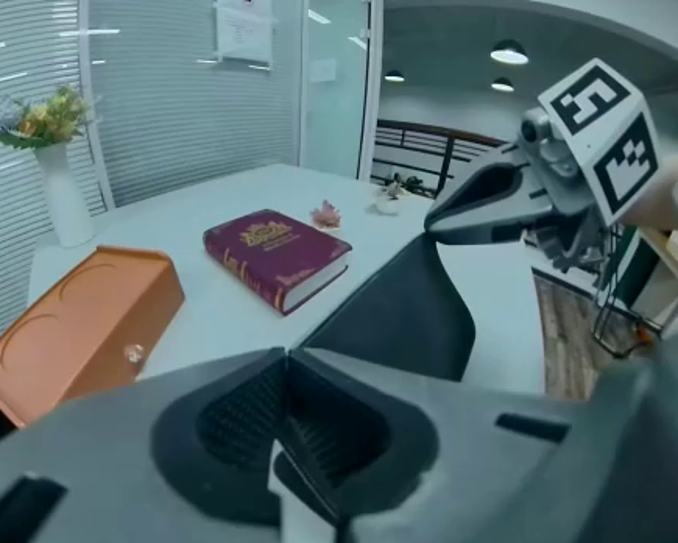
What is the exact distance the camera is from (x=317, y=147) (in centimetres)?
200.0

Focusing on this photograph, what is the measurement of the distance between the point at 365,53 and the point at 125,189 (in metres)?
2.122

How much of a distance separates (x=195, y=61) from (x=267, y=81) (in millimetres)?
406

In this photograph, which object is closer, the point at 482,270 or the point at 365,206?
the point at 482,270

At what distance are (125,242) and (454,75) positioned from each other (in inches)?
250.11

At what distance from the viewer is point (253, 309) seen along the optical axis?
30.9 centimetres

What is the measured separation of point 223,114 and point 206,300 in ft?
3.127

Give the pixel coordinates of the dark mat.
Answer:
(402,311)

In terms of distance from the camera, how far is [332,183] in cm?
80.9

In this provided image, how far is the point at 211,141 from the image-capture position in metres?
0.831

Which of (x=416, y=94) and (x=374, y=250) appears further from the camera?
(x=416, y=94)

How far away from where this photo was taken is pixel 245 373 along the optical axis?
0.264 ft

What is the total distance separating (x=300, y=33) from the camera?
0.906m

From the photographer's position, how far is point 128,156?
1.862ft

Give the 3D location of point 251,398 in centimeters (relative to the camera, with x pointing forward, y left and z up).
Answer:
(8.1, 3.0, -4.9)

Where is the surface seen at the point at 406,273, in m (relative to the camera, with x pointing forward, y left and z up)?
(0.184, -0.052, -0.002)

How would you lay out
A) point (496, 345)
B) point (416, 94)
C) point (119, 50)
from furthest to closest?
point (416, 94) > point (119, 50) > point (496, 345)

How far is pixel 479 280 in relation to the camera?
43.0cm
